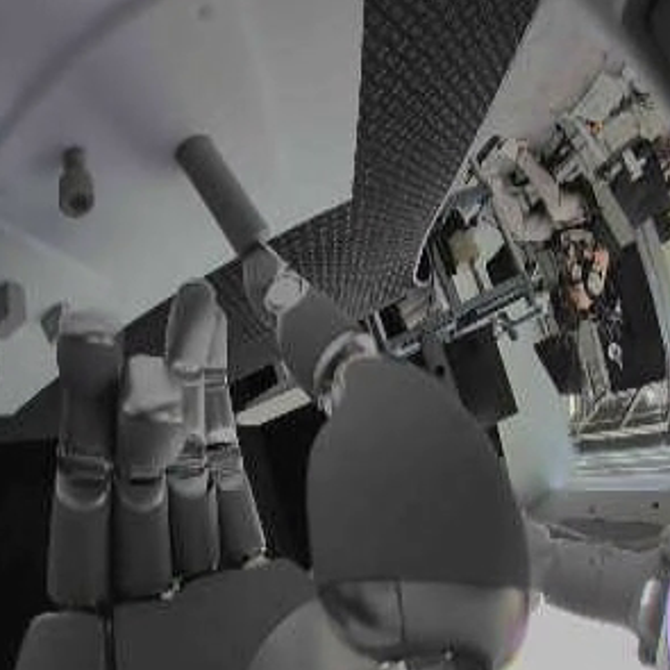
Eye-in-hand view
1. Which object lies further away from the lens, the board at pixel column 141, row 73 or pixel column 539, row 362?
pixel column 539, row 362
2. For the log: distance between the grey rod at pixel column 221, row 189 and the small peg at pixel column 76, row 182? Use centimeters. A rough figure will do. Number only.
5
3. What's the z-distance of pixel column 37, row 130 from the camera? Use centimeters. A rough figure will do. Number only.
6
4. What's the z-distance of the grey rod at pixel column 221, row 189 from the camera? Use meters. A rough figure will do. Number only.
0.10
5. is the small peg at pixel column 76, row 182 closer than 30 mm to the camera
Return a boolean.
false
